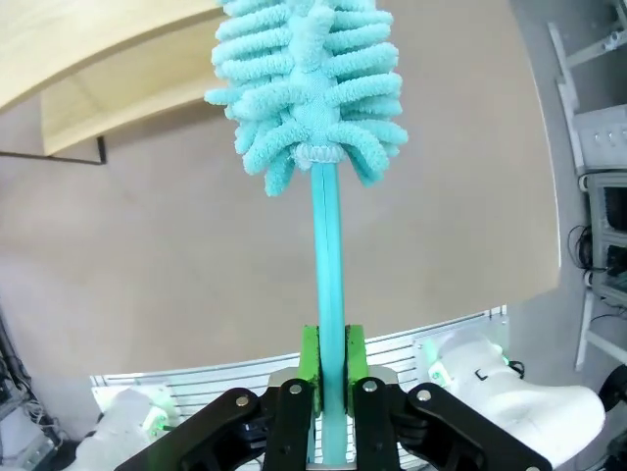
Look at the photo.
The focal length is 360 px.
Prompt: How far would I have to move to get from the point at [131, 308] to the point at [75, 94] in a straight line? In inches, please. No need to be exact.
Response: Roughly 16 inches.

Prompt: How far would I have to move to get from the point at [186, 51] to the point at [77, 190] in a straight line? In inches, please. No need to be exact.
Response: Roughly 15 inches.

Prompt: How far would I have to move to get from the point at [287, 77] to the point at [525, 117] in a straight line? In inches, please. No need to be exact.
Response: Roughly 21 inches.

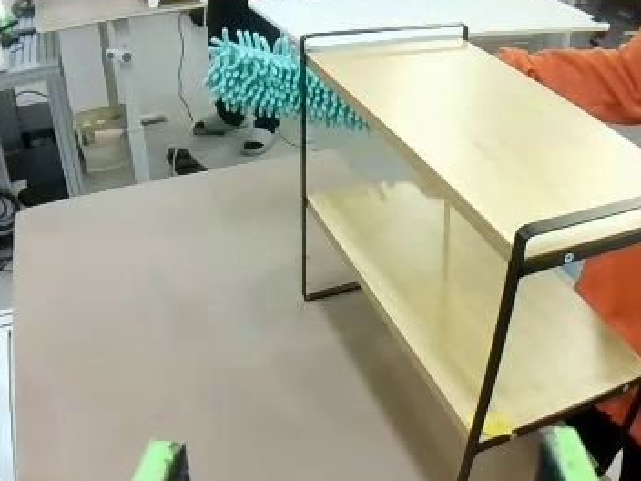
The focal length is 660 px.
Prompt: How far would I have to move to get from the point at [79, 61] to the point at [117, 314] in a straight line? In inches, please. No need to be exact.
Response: Roughly 112 inches.

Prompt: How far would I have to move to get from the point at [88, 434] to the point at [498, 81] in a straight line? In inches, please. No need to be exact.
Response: Roughly 23 inches.

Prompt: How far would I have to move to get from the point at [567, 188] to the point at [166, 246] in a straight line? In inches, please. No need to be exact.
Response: Roughly 28 inches.

